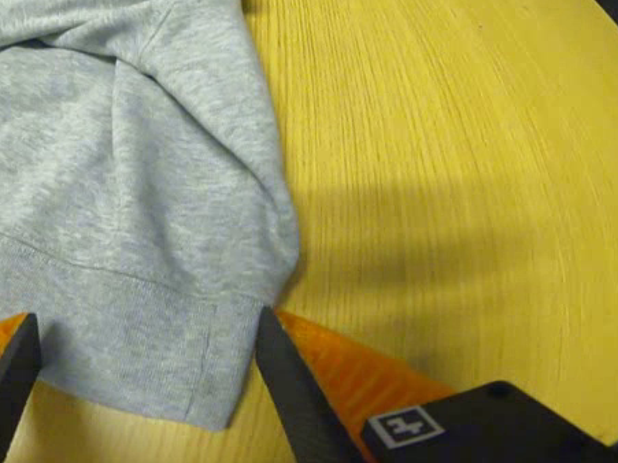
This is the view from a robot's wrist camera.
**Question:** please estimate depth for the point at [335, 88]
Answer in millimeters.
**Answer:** Depth: 229 millimeters.

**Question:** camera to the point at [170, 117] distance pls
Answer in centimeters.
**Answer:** Somewhere near 18.2 centimeters.

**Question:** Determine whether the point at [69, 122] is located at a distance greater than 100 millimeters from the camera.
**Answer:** yes

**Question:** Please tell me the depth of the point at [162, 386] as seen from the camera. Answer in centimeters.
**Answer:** It's roughly 13.6 centimeters from the lens.

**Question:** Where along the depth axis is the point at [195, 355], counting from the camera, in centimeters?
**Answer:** 14.3 centimeters or so.

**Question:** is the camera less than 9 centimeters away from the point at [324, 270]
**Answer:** no

